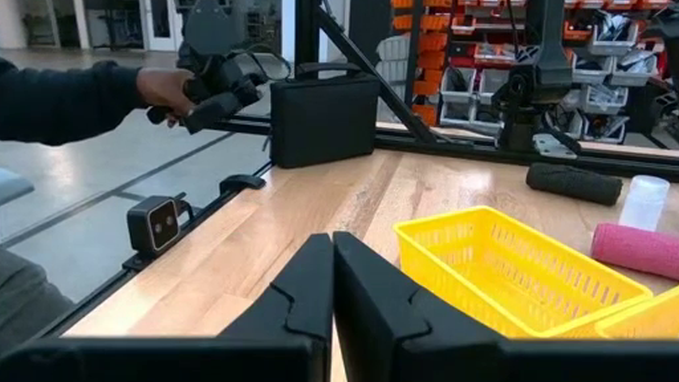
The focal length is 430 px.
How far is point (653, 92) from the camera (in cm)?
192.8
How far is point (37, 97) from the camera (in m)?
0.52
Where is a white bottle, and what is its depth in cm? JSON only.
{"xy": [649, 187], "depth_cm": 47.9}
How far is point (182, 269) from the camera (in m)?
0.42
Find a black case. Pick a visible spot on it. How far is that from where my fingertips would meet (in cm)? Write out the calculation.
Where the fingertips would meet: at (328, 248), depth: about 10.9 cm
Black case: at (321, 108), depth: about 67.9 cm
Ahead = object depth - fingertip depth = 67.9 - 10.9 = 57.0 cm
Right of the fingertips: about 4.4 cm
Down from the fingertips: about -12.4 cm
Straight-line distance = sqrt(ahead^2 + right^2 + down^2) = sqrt(57.0^2 + 4.4^2 + (-12.4)^2) = 58.5 cm
